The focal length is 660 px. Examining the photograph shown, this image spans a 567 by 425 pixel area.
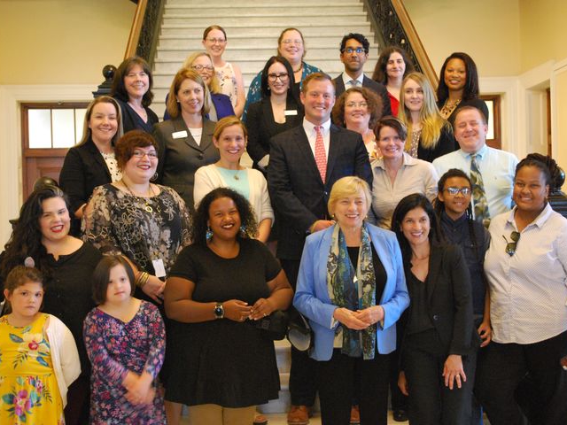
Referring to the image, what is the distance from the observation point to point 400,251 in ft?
10.1

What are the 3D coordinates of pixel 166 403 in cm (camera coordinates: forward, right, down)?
(319, -57, 93)

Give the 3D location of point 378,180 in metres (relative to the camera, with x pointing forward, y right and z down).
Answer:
(3.66, 0.53, -0.18)

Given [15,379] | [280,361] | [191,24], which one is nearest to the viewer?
[15,379]

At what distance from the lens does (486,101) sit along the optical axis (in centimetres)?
891

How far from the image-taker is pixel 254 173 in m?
3.69

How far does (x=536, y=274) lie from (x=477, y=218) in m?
0.53

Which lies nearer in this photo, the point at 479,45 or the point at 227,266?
the point at 227,266

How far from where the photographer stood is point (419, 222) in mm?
3074

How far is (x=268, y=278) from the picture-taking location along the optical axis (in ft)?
9.99

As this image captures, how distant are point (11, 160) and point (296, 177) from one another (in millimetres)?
5969

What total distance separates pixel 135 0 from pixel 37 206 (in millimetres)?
6277

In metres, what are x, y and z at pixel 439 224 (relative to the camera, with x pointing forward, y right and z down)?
(3.22, 0.76, 0.06)

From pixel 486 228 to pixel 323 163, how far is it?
3.03 feet

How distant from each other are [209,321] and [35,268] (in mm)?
805

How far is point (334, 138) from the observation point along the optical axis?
11.9 ft

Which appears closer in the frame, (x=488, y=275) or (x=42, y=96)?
(x=488, y=275)

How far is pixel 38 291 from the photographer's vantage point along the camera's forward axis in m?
2.86

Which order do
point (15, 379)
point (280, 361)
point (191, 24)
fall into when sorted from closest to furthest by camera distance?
point (15, 379) → point (280, 361) → point (191, 24)

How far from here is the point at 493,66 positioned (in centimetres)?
864

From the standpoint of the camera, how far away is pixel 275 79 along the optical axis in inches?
164

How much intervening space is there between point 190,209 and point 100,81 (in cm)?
544

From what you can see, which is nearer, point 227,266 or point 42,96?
point 227,266
